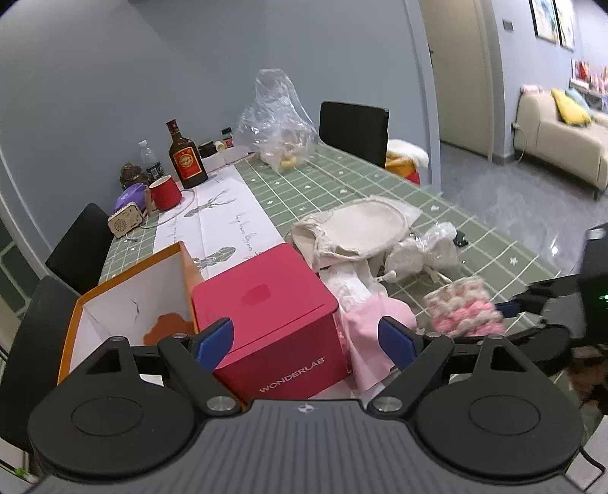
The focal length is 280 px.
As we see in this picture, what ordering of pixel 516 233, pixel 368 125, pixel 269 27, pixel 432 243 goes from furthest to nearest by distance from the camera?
pixel 516 233 → pixel 269 27 → pixel 368 125 → pixel 432 243

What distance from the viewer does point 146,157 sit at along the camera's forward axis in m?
0.91

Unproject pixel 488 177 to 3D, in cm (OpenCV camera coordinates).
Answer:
(146.0, -60.7, 186.6)

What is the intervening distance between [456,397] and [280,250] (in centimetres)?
25.5

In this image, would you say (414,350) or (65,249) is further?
(65,249)

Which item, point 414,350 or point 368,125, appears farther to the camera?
point 368,125

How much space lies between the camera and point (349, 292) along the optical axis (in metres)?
0.32

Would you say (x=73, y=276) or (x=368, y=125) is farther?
(x=368, y=125)

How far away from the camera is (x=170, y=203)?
2.648ft

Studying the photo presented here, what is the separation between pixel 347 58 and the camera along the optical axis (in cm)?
104.1

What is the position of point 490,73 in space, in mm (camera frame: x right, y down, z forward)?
(1494, -1449, 1563)

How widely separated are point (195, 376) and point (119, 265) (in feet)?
2.31

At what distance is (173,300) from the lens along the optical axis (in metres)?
0.41

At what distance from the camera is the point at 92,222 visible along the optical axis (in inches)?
29.86

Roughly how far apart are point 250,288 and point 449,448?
236 mm

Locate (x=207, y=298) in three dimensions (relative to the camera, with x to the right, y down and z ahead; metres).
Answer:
(-0.095, 0.045, 0.265)

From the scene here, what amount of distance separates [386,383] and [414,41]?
61.40 inches

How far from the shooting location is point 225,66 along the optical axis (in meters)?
0.89

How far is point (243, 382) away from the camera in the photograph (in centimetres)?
21.8

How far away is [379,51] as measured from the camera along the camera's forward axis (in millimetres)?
1071

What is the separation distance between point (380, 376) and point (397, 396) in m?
0.23

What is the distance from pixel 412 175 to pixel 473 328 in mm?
974

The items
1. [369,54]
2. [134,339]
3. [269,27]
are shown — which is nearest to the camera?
[134,339]
